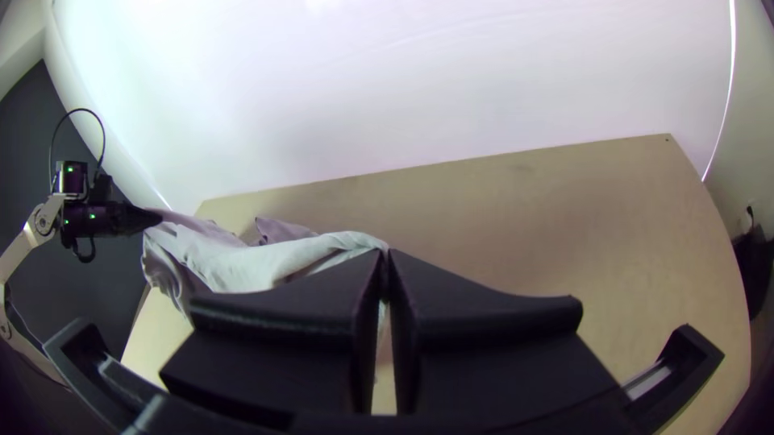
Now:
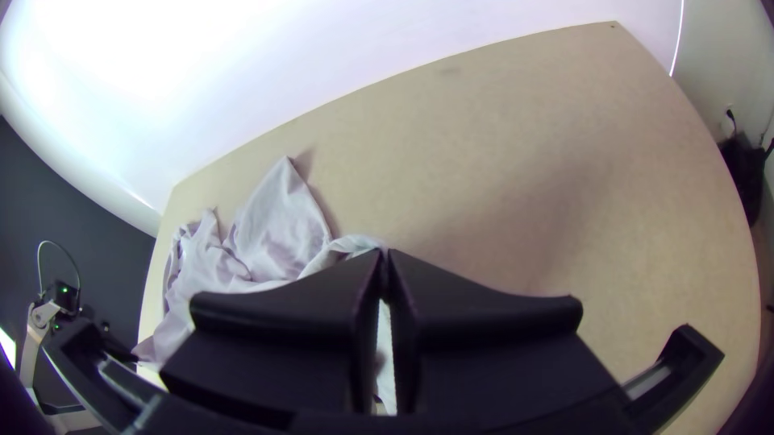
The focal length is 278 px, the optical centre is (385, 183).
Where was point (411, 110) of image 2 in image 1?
[480, 201]
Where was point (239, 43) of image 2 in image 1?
[315, 87]
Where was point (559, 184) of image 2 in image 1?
[606, 295]
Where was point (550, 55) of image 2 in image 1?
[611, 167]
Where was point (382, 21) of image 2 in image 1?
[466, 104]
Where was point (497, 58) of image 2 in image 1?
[565, 162]
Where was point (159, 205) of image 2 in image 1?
[181, 210]
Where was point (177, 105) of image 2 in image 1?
[231, 126]
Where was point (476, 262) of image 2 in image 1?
hidden
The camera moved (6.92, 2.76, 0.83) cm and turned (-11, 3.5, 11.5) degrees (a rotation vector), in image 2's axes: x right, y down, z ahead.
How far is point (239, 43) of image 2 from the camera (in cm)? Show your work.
Same point in image 1: (315, 87)
Lens distortion: too large to triangulate
Depth ~ 37.8 cm
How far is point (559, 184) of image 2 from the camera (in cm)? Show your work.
Same point in image 1: (606, 295)
Lens distortion: too large to triangulate
Depth ~ 22.2 cm
